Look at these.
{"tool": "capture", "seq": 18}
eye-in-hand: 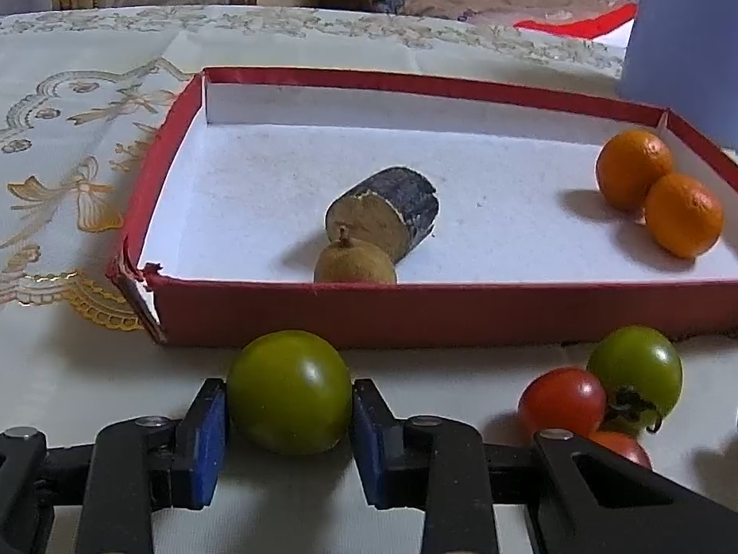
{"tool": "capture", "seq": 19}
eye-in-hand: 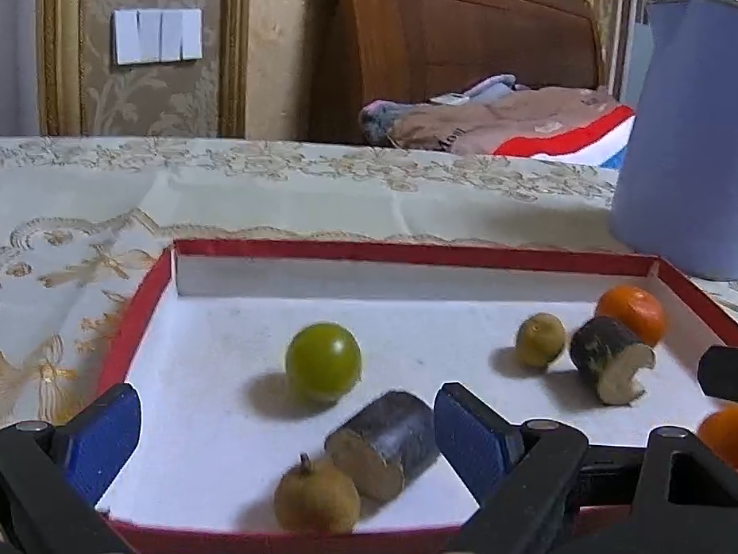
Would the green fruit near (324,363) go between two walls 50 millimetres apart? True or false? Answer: true
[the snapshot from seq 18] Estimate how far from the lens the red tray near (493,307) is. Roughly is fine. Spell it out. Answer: one hundred eighty-three millimetres
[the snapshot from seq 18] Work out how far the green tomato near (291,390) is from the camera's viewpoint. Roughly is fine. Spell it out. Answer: one hundred thirty-nine millimetres
